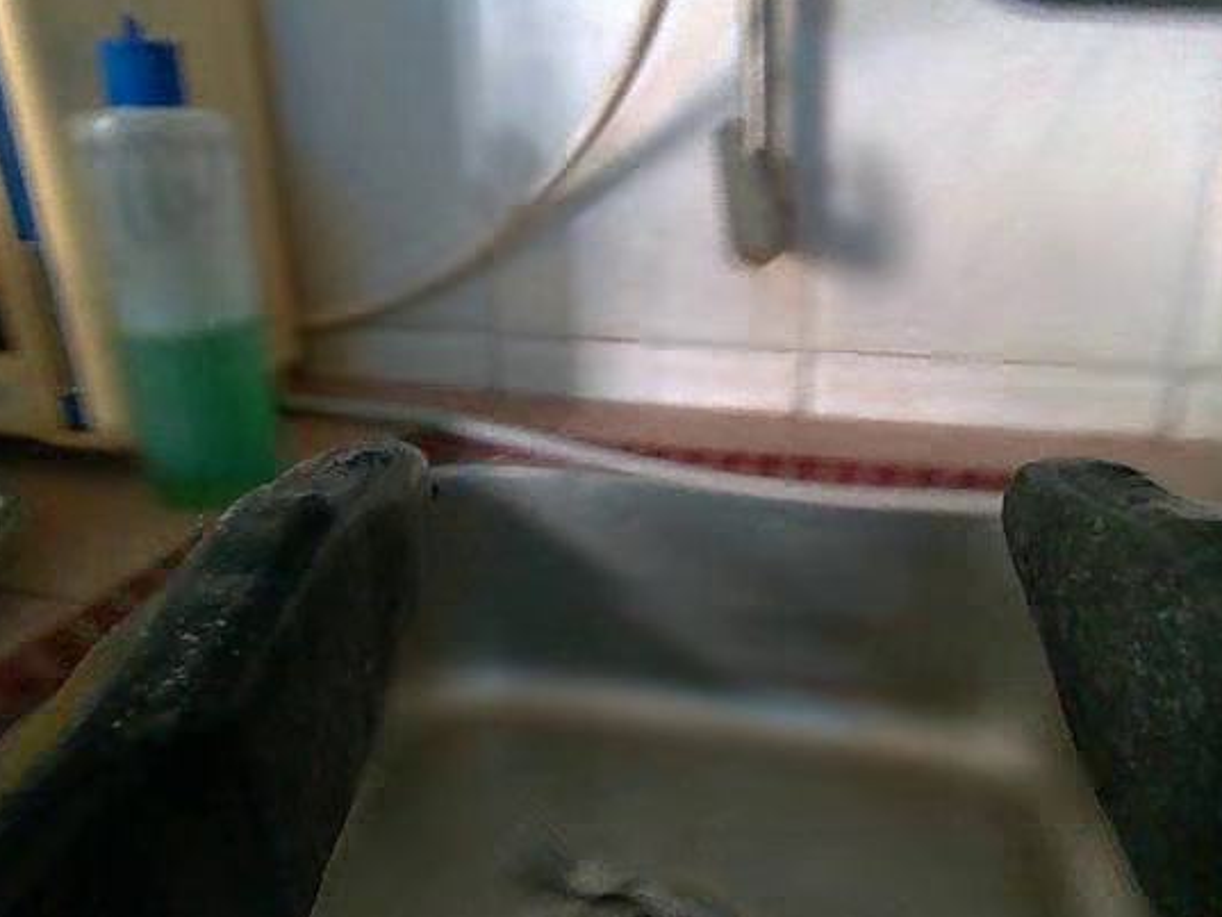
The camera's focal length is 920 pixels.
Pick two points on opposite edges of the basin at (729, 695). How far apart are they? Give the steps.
True size ≈ 18.4 cm
Edges: (729, 494), (729, 906)
Apparent size = 906 − 494 = 412 px
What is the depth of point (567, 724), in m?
0.495
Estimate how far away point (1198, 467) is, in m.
0.435
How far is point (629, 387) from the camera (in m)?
0.545
